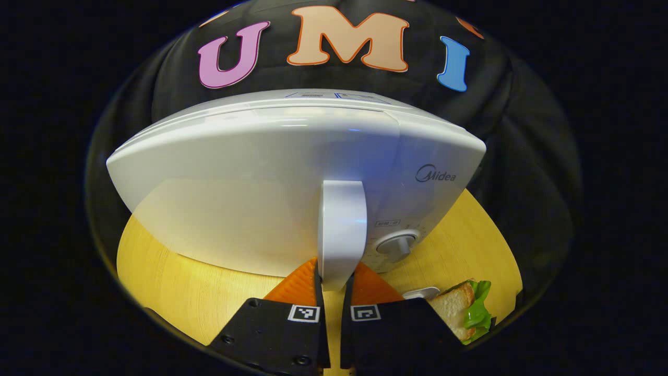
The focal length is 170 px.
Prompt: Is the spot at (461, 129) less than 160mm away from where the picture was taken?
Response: Yes

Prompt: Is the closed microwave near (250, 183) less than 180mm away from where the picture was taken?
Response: Yes

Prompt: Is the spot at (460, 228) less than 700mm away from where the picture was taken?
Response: Yes

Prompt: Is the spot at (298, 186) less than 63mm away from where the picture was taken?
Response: No

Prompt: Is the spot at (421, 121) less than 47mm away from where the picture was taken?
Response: No

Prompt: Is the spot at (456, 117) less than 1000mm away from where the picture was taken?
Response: Yes

